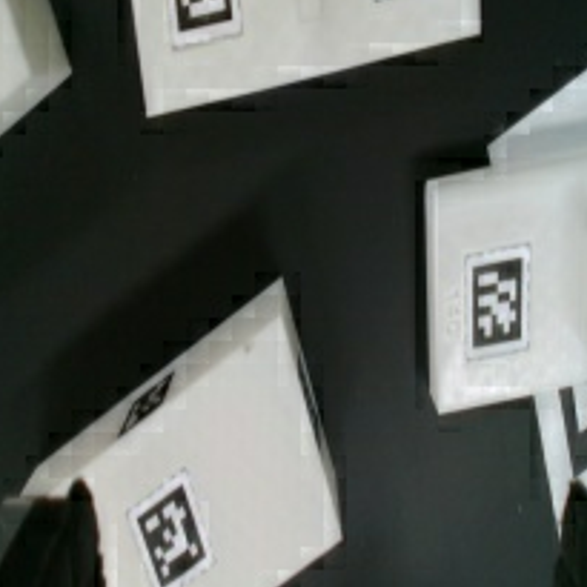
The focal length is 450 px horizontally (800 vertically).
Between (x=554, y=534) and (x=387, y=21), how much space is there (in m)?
0.159

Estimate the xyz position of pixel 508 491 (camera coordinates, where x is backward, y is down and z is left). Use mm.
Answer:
(-211, 52, -101)

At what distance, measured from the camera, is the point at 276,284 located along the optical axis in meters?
0.192

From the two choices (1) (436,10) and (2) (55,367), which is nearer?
(1) (436,10)

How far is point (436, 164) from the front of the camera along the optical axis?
18.8 cm

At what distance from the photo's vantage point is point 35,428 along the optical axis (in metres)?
0.204

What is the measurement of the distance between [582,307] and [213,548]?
16.0 cm

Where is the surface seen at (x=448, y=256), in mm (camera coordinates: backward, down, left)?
(-180, -8, -62)

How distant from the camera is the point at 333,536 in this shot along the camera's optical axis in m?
0.180

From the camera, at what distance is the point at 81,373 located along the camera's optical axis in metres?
0.200

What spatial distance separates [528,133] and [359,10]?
0.257ft

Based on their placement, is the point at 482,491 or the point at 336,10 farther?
the point at 482,491

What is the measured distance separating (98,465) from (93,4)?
100mm

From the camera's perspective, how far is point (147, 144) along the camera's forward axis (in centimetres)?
18.6

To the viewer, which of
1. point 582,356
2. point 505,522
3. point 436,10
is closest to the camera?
point 436,10

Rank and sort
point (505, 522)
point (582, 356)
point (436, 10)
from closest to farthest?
point (436, 10) → point (582, 356) → point (505, 522)

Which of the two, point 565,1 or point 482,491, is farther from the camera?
point 482,491

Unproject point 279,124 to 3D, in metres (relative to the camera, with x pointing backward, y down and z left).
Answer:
(-0.185, -0.039, 0.006)

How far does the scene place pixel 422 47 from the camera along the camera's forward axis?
167 millimetres

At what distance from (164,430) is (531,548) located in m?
0.173

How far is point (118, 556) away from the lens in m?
0.180

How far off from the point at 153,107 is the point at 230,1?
3.7 centimetres

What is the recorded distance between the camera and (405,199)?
7.47 inches
